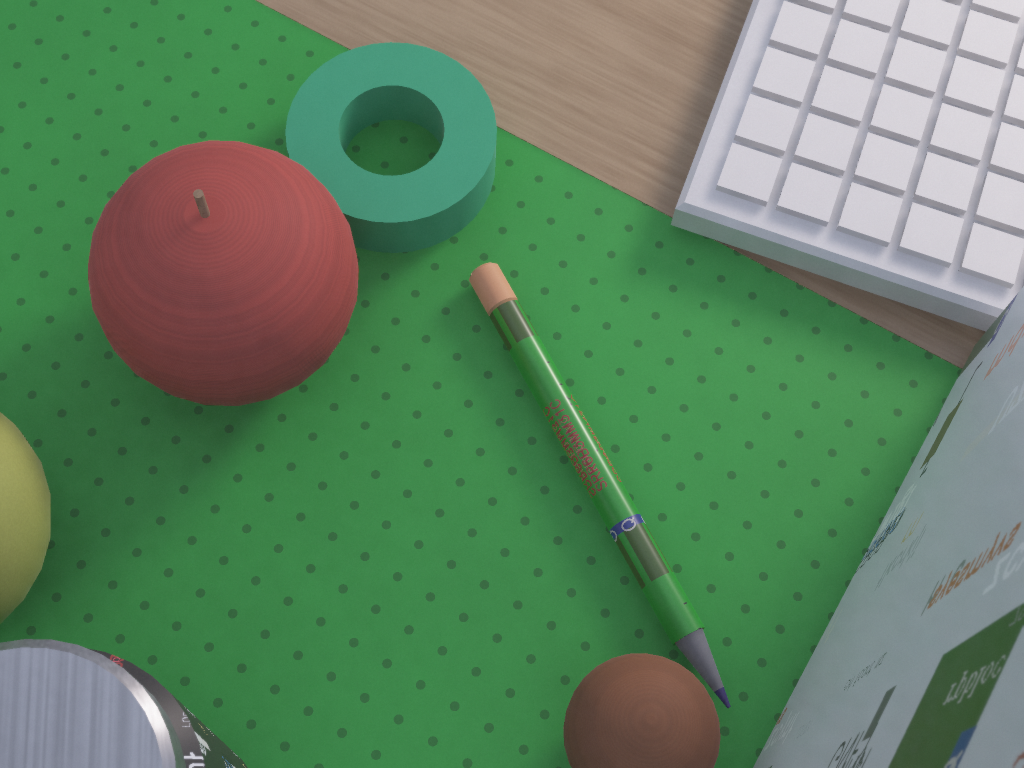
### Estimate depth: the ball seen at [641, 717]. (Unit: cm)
34.0 centimetres

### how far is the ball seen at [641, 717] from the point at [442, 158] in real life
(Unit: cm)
17.7 centimetres

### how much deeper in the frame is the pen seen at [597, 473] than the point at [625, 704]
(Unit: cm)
5.3 centimetres

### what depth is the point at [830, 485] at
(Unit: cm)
40.7 centimetres

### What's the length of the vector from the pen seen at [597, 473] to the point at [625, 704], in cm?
7.5 centimetres

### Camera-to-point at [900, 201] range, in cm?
42.4 centimetres

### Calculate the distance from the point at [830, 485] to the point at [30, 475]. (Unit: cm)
22.0 centimetres

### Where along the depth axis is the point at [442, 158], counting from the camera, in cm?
42.2 centimetres

